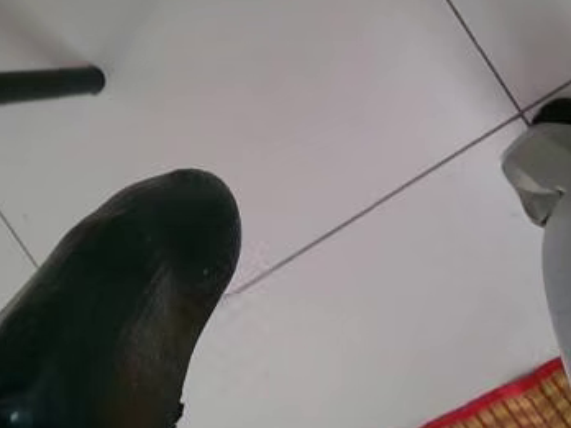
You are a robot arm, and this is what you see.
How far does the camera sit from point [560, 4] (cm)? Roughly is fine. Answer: Approximately 56 centimetres.
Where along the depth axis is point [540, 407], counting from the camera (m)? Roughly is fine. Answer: It's roughly 0.65 metres from the lens.
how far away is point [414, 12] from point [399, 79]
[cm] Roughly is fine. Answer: Looks like 6 centimetres.
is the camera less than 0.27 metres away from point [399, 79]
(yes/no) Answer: no
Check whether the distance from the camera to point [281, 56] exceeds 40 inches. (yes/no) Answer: no
